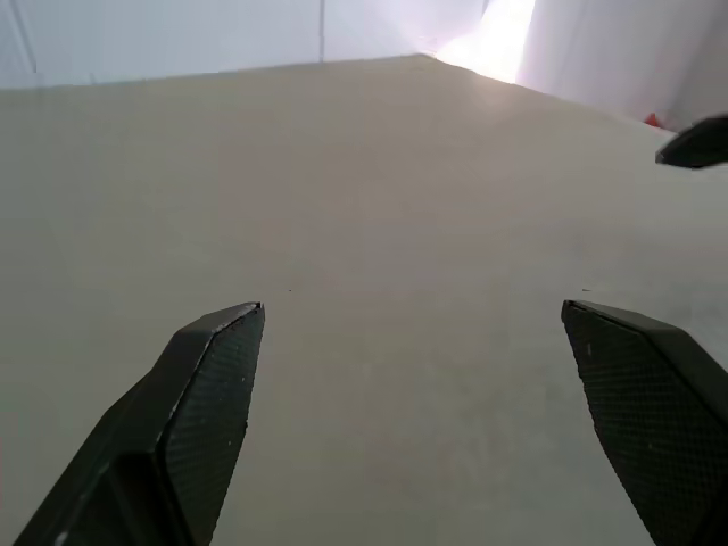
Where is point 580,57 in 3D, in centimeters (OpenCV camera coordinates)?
(45.0, -47.0, 94.2)

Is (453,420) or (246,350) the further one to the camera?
(453,420)

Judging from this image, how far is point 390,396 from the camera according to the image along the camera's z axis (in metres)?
0.20

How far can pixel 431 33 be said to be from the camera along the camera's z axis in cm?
82.1

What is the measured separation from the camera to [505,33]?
2.848ft

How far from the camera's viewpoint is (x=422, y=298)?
24.9 cm

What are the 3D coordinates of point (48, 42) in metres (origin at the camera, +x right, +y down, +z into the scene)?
(-0.383, -0.286, 0.535)

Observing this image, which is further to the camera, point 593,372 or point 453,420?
point 453,420

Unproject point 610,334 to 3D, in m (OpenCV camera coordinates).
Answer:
(0.046, 0.010, 0.085)

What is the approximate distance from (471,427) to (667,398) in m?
0.12

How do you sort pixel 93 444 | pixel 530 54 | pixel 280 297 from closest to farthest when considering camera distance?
pixel 93 444
pixel 280 297
pixel 530 54

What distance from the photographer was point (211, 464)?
2.80 inches

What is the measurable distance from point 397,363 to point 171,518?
15.5cm

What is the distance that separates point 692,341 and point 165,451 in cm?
8.2

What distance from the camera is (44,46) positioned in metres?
0.54

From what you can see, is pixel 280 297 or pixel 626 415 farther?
pixel 280 297

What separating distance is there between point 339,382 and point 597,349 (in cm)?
12.7

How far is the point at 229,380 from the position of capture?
0.08 m

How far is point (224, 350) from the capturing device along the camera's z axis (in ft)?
0.26

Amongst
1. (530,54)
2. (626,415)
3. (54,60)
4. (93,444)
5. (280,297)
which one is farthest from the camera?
(530,54)

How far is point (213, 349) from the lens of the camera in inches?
2.90

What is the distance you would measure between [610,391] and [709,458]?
24mm

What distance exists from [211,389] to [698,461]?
7.1 centimetres
